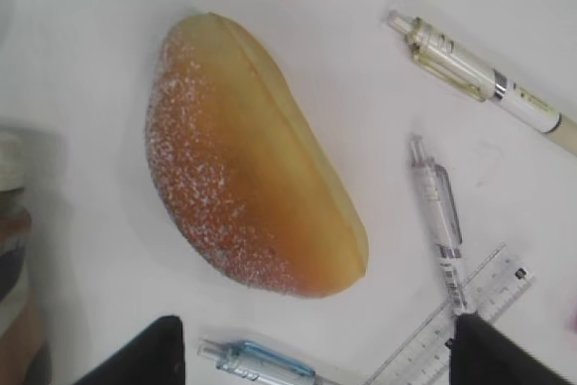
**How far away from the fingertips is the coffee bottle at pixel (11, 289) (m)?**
0.121

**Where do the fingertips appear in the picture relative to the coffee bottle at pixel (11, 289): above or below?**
below

